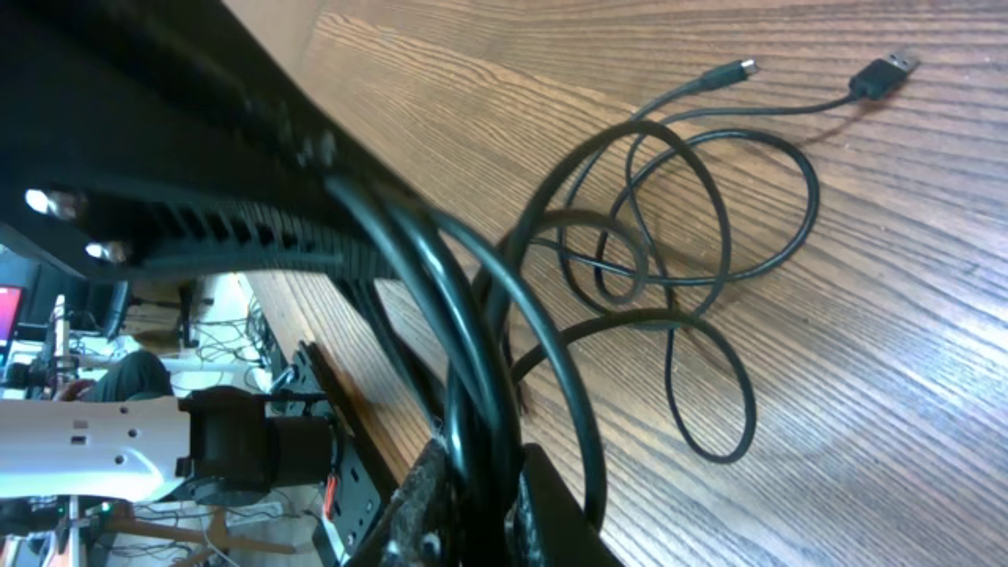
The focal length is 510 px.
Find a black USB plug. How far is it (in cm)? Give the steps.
Location: (887, 71)
Edges: (856, 96), (910, 54)
Size in pixels = sqrt((910 - 856)**2 + (96 - 54)**2) = 68 px
True size ~ 3.3 cm
Distance = focal length * true size / size in pixels = 510 * 3.3 / 68 = 24.8 cm
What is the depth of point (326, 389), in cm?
53.0
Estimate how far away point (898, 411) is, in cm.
22.5
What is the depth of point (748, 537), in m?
0.257
